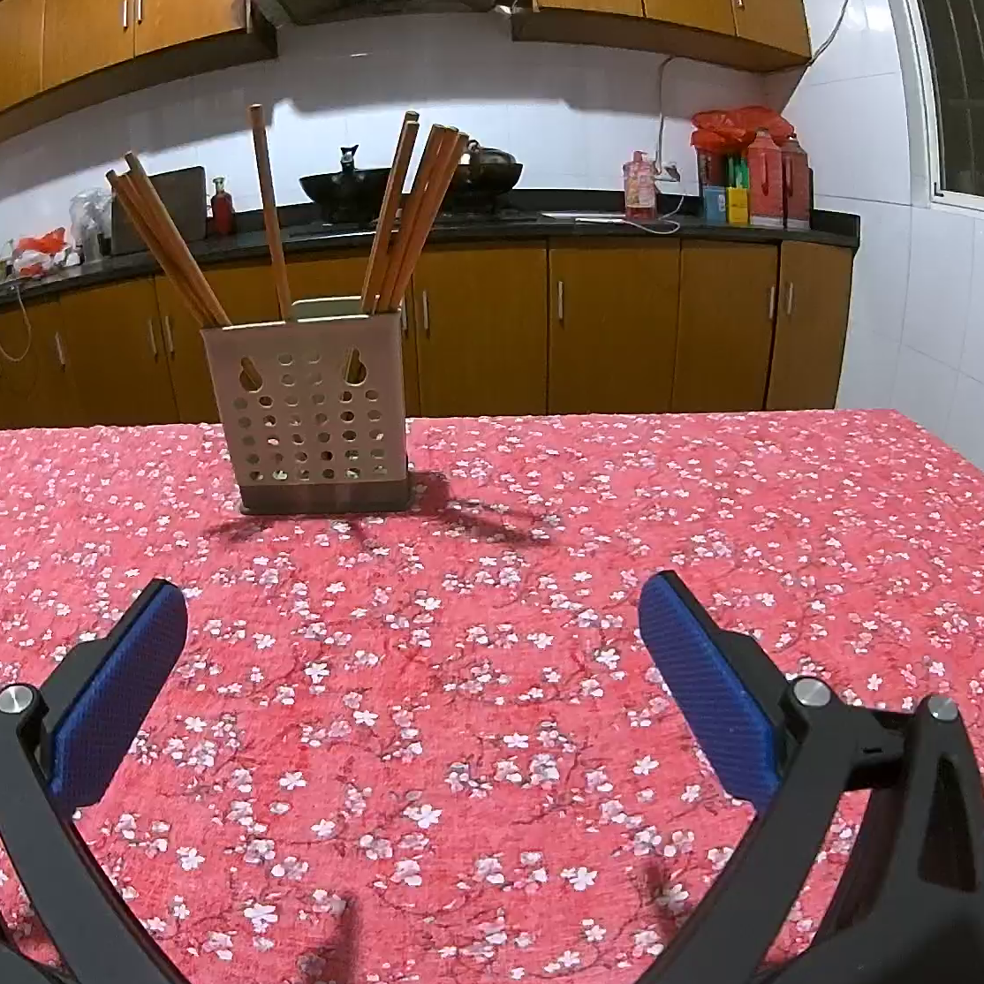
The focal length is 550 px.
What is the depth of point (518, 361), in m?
1.551
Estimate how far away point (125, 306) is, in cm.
146.7
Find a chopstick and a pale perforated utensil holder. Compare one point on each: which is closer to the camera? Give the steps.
Chopstick: at (388, 215), depth ≈ 29.1 cm
Pale perforated utensil holder: at (314, 442), depth ≈ 37.3 cm
Depths: 29.1 < 37.3
Closer: chopstick
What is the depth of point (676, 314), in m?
1.485
